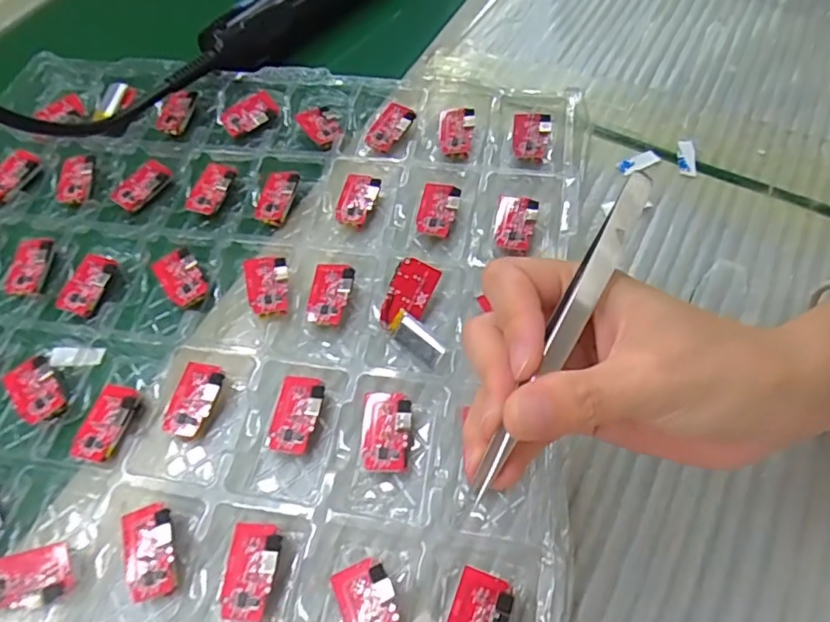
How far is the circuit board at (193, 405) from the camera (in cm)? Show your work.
Endpoints: (212, 365), (176, 436)
Physical size: about 3.8 cm
Apparent size = sqrt((212 - 176)^2 + (436 - 365)^2) = 80 px
Focal length: about 570 px
Depth = focal length * physical size / apparent size = 570 * 3.8 / 80 = 27.1 cm
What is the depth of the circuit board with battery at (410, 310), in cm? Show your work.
Endpoints: (414, 257), (419, 360)
Physical size: about 5.2 cm
Apparent size = sqrt((419 - 414)^2 + (360 - 257)^2) = 103 px
Depth = focal length * physical size / apparent size = 570 * 5.2 / 103 = 28.8 cm
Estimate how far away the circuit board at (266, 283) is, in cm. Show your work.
Endpoints: (266, 256), (265, 316)
Physical size: about 3.2 cm
Apparent size = sqrt((266 - 265)^2 + (316 - 256)^2) = 60 px
Depth = focal length * physical size / apparent size = 570 * 3.2 / 60 = 30.4 cm
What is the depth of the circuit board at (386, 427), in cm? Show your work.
Endpoints: (388, 393), (384, 472)
Physical size: about 3.6 cm
Apparent size = sqrt((388 - 384)^2 + (472 - 393)^2) = 79 px
Depth = focal length * physical size / apparent size = 570 * 3.6 / 79 = 26.0 cm
